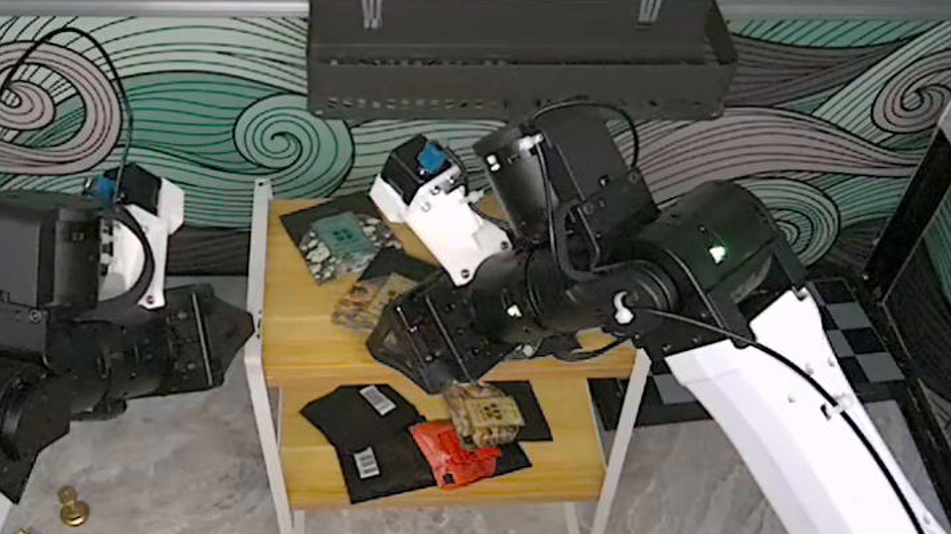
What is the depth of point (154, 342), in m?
0.591
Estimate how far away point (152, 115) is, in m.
1.102
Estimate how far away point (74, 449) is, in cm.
107.7
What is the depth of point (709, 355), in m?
0.468
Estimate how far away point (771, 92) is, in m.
1.075
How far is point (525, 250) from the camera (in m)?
0.575
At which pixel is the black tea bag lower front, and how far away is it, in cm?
(393, 462), 86.0 cm
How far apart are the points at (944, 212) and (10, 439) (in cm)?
111.4
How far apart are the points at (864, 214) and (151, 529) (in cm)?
93.7
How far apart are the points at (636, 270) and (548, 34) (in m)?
0.586
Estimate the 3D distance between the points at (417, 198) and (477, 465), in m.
0.329
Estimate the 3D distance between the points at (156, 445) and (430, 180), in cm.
59.2
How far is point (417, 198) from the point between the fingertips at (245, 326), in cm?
17.7
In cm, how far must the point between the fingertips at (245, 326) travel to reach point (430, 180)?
18.7
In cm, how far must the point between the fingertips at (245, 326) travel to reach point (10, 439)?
26.0
